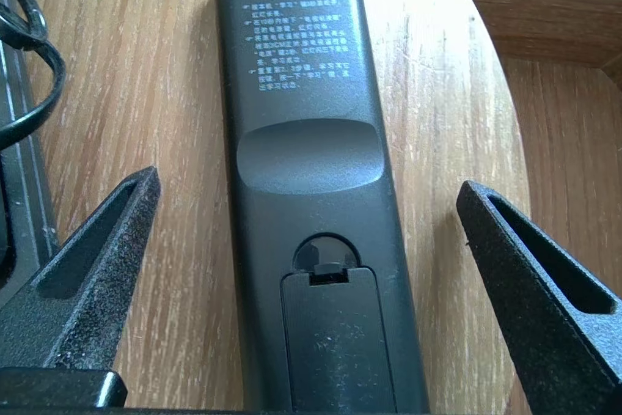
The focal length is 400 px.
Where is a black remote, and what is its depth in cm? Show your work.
Location: (329, 333)
Opposite edges: (231, 200), (393, 188)
Apparent span = √((393 − 231)² + (200 − 188)²) = 162 px
True span ≈ 4.2 cm
Distance from the camera = focal length × true span / apparent span = 400 × 4.2 / 162 = 10.4 cm
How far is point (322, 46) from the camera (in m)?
0.110
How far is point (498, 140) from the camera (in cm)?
13.0
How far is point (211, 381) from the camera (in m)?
0.118
